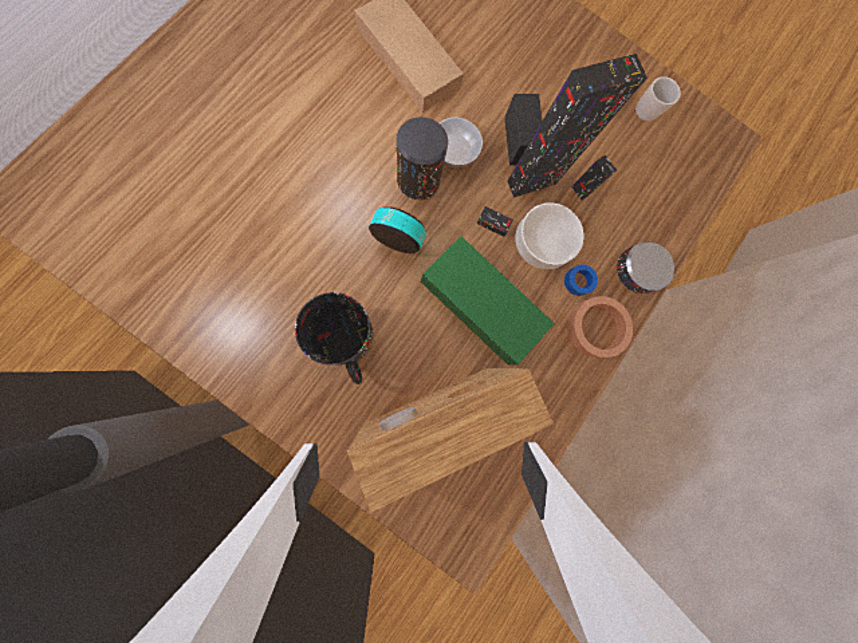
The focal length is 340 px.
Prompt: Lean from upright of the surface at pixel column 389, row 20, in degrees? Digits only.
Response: 90

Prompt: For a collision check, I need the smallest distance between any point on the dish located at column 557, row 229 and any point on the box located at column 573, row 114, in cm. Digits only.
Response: 3.6

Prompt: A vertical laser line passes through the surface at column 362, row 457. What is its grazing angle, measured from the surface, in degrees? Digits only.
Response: 90

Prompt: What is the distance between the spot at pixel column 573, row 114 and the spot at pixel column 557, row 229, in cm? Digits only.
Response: 21.6

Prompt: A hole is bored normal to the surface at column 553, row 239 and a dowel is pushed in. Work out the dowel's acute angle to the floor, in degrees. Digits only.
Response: 90

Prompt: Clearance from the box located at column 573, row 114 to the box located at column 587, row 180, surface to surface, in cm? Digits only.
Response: 2.9

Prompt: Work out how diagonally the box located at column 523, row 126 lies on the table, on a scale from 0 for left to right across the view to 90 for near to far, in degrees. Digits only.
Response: 86

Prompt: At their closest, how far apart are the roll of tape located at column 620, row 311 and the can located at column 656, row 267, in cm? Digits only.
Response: 4.1

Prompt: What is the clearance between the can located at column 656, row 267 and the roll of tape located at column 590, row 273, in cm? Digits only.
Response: 4.7

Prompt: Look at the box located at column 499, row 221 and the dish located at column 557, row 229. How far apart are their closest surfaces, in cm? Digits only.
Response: 1.4

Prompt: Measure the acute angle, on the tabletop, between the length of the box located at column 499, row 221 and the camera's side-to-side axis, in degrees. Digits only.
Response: 25

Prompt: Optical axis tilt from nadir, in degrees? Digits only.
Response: 9

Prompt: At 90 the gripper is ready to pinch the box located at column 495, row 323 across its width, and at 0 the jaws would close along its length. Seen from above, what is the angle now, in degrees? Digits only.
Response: 43

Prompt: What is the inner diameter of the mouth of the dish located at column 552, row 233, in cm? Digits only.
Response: 10.1

